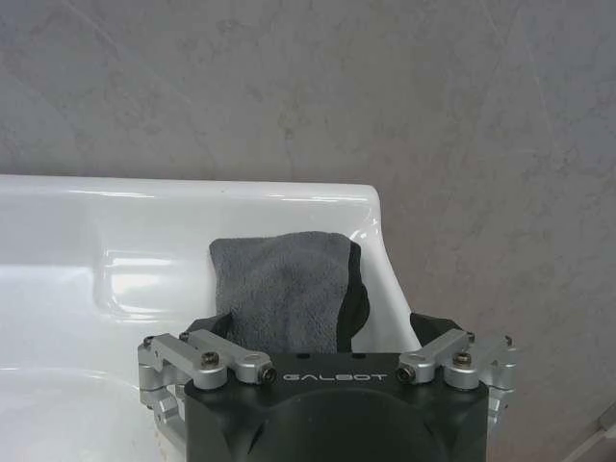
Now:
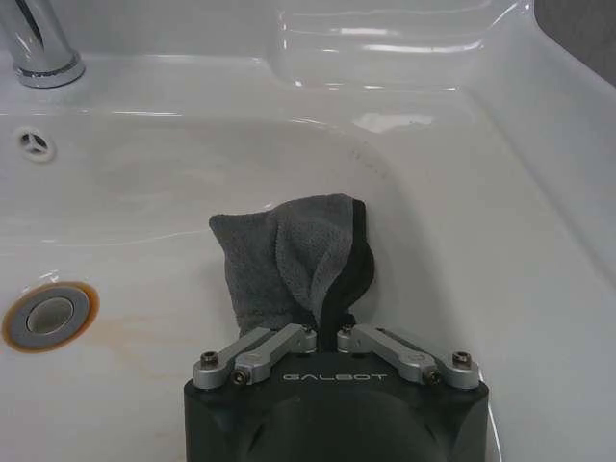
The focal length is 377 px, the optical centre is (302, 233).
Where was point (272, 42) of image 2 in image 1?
[98, 266]
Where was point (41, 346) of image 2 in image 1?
out of view
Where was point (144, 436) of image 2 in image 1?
out of view
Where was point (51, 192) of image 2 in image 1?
out of view
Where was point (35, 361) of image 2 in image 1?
out of view
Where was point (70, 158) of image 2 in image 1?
out of view
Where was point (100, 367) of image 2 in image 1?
out of view
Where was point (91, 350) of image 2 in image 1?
out of view
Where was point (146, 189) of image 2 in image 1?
out of view
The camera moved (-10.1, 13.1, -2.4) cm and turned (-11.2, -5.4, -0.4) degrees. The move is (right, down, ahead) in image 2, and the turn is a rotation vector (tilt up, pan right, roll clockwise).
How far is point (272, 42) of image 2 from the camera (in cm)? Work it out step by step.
Match in image 1: (98, 266)
Lens distortion: small
Corrected for the turn = (98, 266) rotated by (11.2, 5.4, 0.4) degrees = (142, 191)
Disparity in y = 191 − 42 = 149 px
Pixels from centre = 191 − 233 = -42 px
Depth = (focal length × move down − pixels from centre × move ahead) / disparity = (377 × 13.1 − (-42) × (-2.4)) / 149 = (4938.7 − 100.8) / 149 = 4837.9 / 149 = 32.5 cm
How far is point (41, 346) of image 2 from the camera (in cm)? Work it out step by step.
Match in image 1: out of view, so can't triangulate
Depth by eye ≈ 28.3 cm
